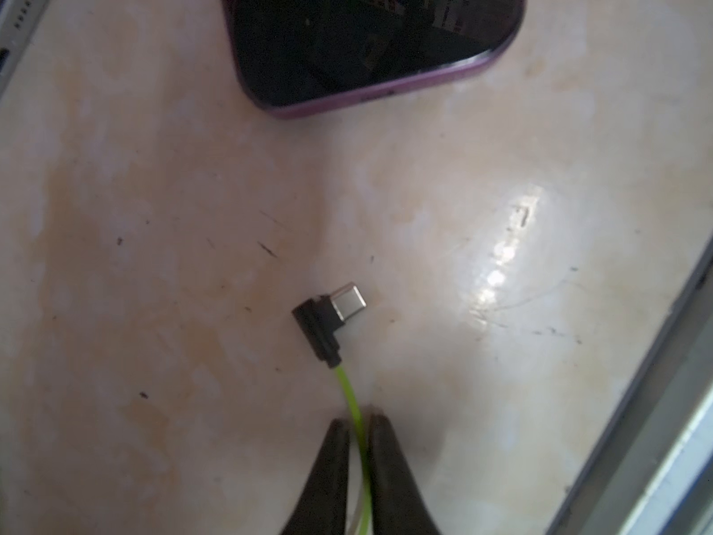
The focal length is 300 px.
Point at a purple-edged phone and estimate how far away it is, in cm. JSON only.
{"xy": [323, 54], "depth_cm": 7.4}
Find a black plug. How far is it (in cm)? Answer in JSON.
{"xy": [320, 314], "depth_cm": 8.9}
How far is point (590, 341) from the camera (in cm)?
8.3
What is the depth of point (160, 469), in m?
0.113
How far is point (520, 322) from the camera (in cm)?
8.5
